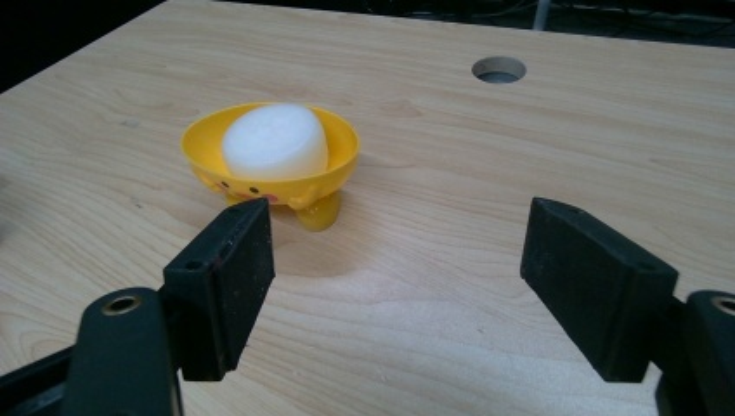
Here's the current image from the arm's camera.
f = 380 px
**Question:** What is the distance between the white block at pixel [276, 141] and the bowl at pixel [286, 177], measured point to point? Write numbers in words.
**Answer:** Two centimetres.

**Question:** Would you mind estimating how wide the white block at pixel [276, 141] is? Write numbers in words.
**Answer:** Six centimetres.

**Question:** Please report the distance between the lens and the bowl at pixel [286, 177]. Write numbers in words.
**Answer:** Twenty-two centimetres.

